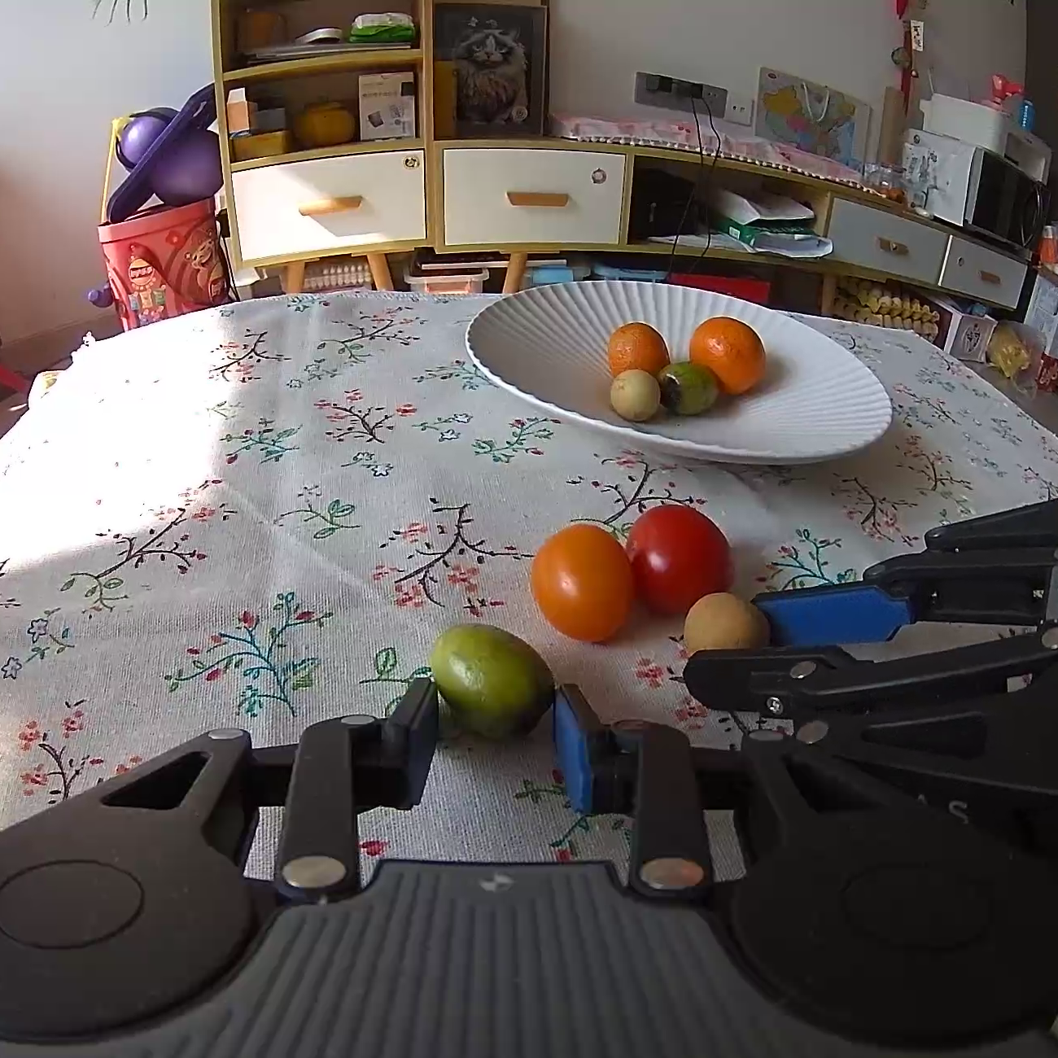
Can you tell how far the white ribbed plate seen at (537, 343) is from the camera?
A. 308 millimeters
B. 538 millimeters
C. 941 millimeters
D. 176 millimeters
A.
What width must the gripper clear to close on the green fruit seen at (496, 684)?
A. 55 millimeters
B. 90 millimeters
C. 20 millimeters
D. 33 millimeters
D.
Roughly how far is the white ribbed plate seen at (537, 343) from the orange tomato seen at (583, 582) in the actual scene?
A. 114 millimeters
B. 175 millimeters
B.
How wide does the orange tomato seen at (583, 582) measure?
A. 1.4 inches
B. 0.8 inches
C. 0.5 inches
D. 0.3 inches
A.
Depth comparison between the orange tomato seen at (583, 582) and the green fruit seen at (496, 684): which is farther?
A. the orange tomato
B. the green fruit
A.
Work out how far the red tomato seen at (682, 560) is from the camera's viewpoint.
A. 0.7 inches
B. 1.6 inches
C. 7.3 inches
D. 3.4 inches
C.
